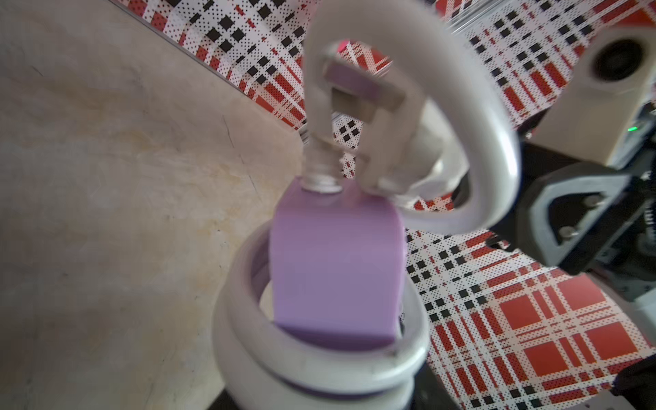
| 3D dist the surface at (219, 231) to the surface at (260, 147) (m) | 0.242 |
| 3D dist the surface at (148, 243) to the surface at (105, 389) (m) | 0.099 |
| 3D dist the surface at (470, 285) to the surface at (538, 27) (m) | 0.682 |
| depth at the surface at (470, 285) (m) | 0.648 |
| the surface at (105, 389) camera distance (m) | 0.145 |
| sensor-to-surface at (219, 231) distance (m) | 0.283 |
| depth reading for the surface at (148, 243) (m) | 0.205 |
